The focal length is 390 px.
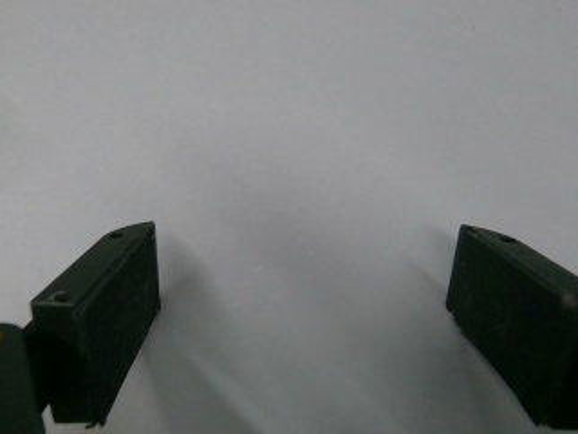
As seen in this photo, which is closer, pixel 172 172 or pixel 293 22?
pixel 172 172

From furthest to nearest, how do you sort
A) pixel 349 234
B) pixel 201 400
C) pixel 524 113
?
pixel 524 113
pixel 349 234
pixel 201 400

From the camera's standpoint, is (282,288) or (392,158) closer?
(282,288)

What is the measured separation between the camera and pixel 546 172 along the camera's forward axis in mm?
128

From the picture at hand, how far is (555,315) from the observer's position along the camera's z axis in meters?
0.063

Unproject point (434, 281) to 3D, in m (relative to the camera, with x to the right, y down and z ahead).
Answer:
(0.039, 0.017, 0.108)

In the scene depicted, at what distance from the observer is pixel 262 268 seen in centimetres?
10.7

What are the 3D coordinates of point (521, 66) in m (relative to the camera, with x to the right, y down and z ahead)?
(0.087, -0.057, 0.152)

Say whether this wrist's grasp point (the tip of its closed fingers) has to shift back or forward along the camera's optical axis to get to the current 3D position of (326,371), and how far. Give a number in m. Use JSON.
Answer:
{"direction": "back", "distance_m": 0.017}

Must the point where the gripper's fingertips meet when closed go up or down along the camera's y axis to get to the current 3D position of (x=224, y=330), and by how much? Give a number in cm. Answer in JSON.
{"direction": "down", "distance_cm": 2.2}

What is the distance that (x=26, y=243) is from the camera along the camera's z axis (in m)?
0.107

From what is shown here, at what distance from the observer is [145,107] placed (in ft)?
0.438

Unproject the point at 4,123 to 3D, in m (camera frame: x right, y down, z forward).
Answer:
(-0.097, -0.032, 0.127)

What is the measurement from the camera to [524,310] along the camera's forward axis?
0.227 ft

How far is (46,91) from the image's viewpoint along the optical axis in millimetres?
135

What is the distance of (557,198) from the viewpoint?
0.405 ft

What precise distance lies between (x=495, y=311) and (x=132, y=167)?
10.4cm

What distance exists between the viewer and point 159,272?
10.5 cm

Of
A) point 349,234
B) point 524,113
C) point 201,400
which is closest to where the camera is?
point 201,400

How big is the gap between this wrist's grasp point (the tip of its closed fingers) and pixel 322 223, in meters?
0.009

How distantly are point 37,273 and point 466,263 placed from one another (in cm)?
10.7

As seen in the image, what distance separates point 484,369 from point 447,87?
9.6 cm

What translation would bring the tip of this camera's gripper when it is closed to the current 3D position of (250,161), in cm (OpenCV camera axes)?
(-1.4, -2.4, 1.2)

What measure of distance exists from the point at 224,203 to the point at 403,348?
6.2cm

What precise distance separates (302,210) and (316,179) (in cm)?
1.2

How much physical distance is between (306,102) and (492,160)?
0.064 meters

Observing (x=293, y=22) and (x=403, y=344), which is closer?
(x=403, y=344)
